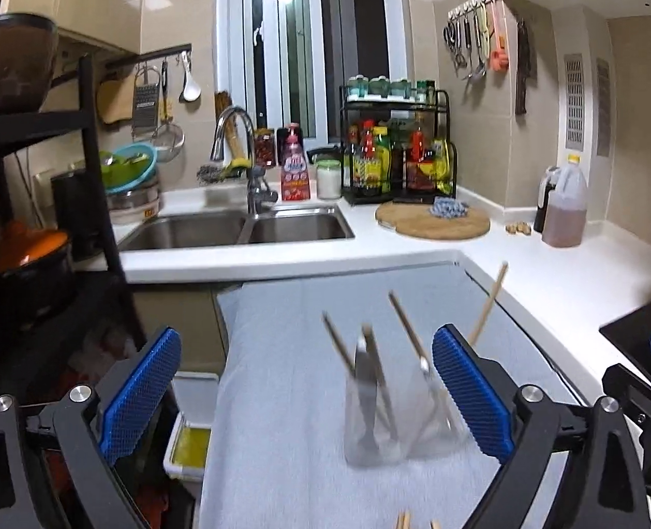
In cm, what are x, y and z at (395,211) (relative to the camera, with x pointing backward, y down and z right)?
(-94.9, -16.0, 21.5)

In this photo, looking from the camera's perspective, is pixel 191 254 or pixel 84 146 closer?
pixel 84 146

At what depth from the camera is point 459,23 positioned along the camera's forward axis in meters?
0.79

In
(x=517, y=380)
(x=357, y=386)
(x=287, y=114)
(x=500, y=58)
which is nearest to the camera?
(x=357, y=386)

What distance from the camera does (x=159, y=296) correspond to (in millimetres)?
700

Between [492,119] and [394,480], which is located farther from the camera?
[492,119]

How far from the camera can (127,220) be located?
95.8 centimetres

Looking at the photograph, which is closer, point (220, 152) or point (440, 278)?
point (440, 278)

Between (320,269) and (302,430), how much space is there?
399 millimetres

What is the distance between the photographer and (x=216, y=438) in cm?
34.5

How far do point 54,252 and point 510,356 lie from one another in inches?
32.07

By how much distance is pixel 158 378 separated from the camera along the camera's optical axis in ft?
0.29

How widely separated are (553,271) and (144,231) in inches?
47.38

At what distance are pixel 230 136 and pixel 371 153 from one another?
21.43 inches

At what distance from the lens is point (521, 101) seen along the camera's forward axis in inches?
26.66

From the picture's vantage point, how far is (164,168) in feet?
3.60

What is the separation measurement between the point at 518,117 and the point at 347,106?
0.57 metres

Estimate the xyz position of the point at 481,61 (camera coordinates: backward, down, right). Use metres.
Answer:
(-0.753, -0.613, 0.499)

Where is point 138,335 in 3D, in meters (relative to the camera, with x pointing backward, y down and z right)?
(-0.711, 0.195, -0.479)

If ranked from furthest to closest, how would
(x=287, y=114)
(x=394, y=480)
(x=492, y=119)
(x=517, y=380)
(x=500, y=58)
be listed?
1. (x=287, y=114)
2. (x=492, y=119)
3. (x=500, y=58)
4. (x=517, y=380)
5. (x=394, y=480)

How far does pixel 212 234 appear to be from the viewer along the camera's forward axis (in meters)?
1.07

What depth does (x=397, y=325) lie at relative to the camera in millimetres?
549

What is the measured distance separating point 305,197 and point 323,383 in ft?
2.76
